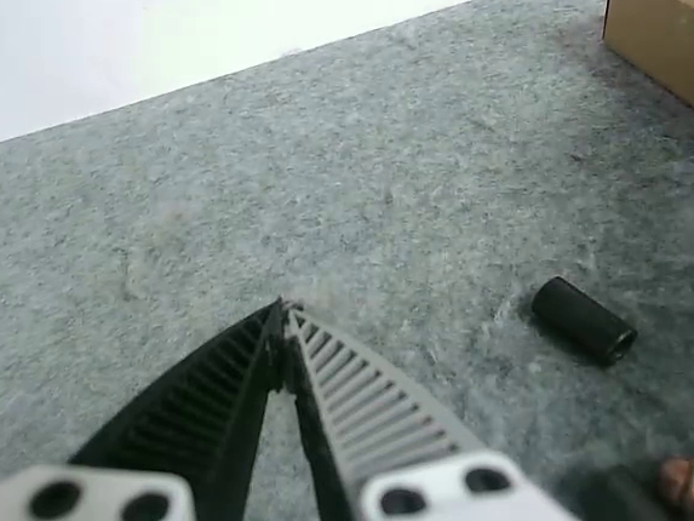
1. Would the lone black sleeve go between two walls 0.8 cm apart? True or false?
false
